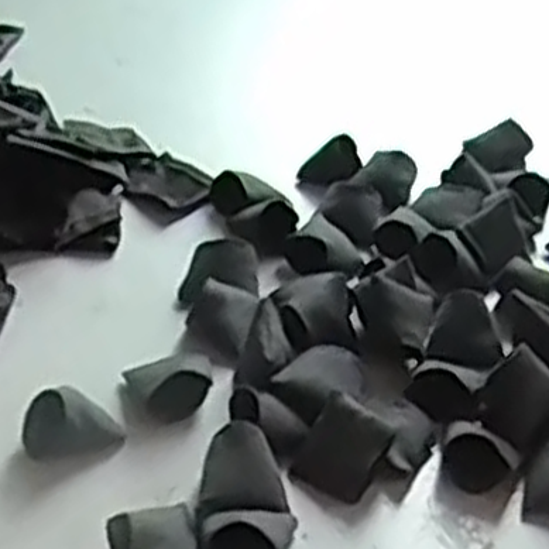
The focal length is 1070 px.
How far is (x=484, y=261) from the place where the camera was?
0.613 metres

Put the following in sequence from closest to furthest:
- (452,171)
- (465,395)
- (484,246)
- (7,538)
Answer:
1. (7,538)
2. (465,395)
3. (484,246)
4. (452,171)

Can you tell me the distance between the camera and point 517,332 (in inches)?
22.52

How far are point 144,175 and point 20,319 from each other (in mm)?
154

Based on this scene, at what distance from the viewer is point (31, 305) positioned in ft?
1.891

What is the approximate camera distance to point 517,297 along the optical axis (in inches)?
22.26

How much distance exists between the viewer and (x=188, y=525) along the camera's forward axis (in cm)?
46.4

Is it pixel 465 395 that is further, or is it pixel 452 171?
pixel 452 171

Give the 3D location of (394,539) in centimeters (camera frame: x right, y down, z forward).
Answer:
(5.4, 11.8, 47.5)

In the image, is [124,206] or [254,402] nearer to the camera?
[254,402]

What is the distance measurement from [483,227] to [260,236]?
5.15 inches

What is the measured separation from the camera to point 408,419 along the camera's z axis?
20.29 inches

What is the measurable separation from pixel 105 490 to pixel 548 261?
303mm

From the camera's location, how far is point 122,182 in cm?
66.8

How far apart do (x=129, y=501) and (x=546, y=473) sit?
0.633ft

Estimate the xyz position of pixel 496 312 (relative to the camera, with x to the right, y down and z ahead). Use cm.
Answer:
(12.5, 2.1, 59.3)

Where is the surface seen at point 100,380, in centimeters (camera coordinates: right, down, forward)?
(-8.6, 5.3, 54.0)

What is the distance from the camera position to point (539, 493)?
0.494 meters

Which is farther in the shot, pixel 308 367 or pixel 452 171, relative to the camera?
pixel 452 171

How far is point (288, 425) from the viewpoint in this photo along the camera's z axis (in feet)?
1.644

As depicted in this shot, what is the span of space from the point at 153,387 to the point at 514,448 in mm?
174

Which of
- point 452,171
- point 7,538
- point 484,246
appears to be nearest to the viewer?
point 7,538
